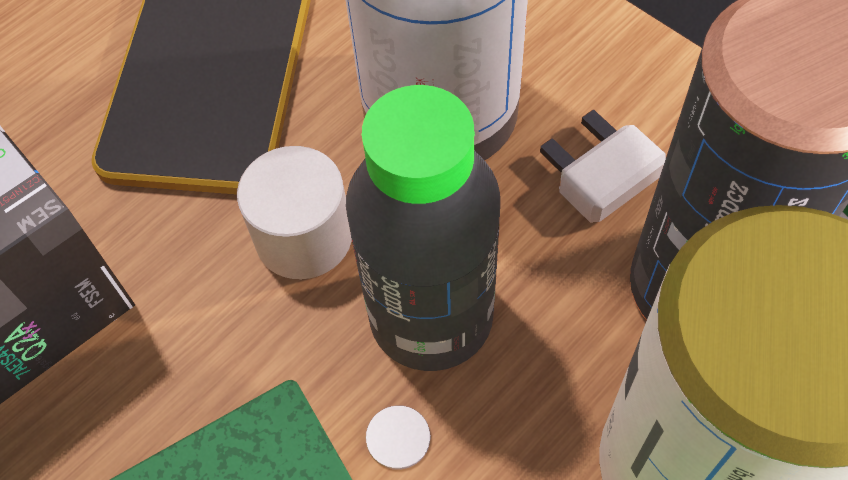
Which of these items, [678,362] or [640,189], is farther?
[640,189]

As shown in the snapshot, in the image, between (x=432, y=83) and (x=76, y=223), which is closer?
(x=76, y=223)

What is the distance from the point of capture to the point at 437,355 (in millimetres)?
338

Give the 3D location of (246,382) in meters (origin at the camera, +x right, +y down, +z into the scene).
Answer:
(-0.064, 0.051, 0.352)

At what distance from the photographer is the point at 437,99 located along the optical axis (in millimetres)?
264

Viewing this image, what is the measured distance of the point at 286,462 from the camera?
30.0cm

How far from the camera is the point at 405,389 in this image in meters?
0.348

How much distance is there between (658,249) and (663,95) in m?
0.112

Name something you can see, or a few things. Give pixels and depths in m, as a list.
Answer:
- plug (606, 167): 0.372 m
- bottle (425, 229): 0.271 m

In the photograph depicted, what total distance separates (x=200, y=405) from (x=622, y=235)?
0.169m

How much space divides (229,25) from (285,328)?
143mm

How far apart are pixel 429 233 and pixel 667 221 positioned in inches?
3.12

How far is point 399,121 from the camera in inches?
10.29

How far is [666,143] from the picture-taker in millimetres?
394

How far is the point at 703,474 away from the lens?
242mm

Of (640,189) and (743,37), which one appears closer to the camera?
(743,37)

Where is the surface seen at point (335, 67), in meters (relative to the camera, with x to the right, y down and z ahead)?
(-0.038, -0.074, 0.419)

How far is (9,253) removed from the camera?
30.0 cm
